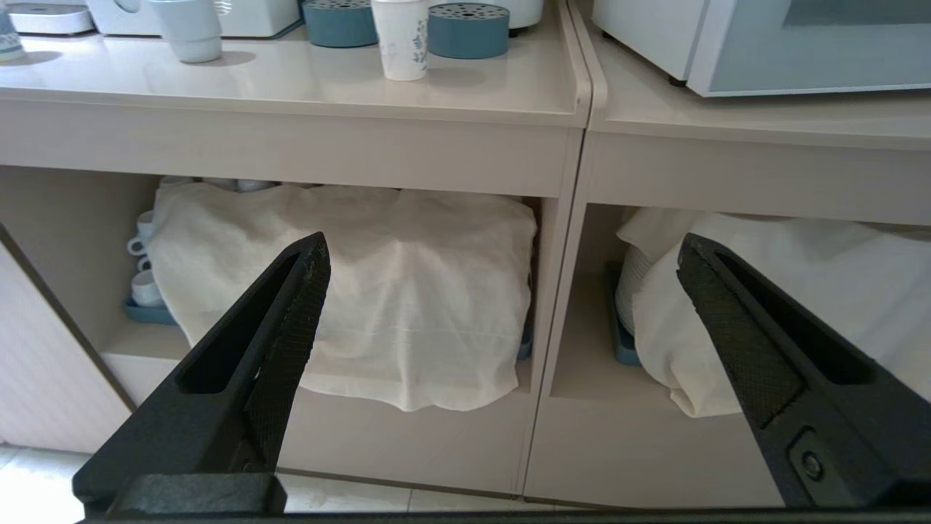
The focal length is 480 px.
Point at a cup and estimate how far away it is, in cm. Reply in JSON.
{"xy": [401, 38], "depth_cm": 54.1}
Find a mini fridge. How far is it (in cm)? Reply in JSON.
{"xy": [640, 33], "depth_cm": 62.1}
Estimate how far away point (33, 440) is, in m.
1.100
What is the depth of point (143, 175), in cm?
94.3
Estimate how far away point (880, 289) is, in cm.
68.7
